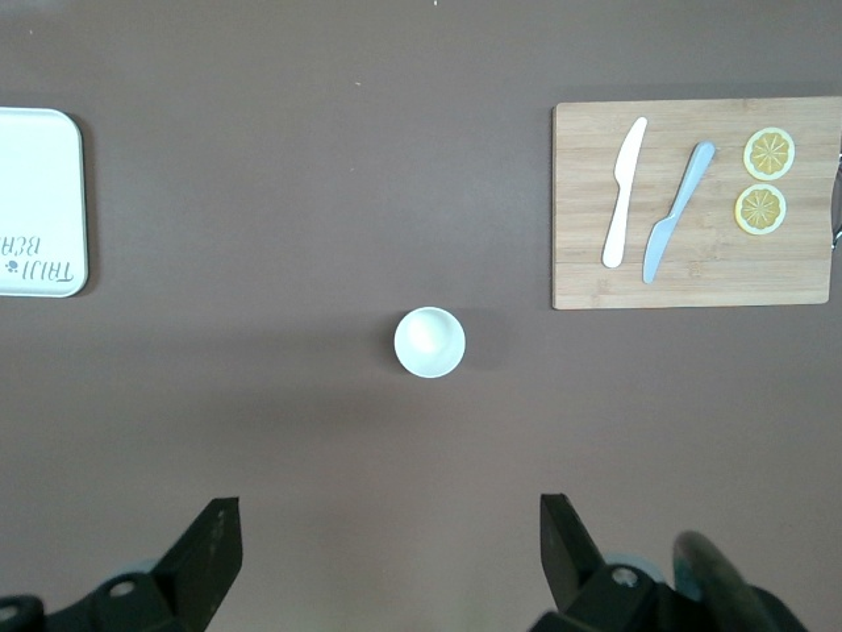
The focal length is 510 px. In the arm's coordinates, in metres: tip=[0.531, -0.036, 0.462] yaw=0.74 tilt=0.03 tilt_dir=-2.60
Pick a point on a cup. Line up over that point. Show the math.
Cup: pixel (429, 342)
Where the gripper would land: (422, 330)
Error right in the image ≈ 0.007 m
Error up in the image ≈ -0.015 m
Image right, in the arm's axes = (cos(yaw), sin(yaw)) = (cos(0.74), sin(0.74)) = (0.738, 0.674)
Image up, in the arm's axes = (-sin(yaw), cos(yaw)) = (-0.674, 0.738)
Move = error right · image right + error up · image up = 0.007 · (0.738, 0.674) + (-0.015) · (-0.674, 0.738) = (0.015, -0.006) m
Target = tip + move = (0.531, -0.036) + (0.015, -0.006) = (0.546, -0.042) m
Distance to move = √(0.015² + (-0.006)²) = 0.016 m
Already lined up (within 0.02 m)? 0.016 < 0.02, so yes
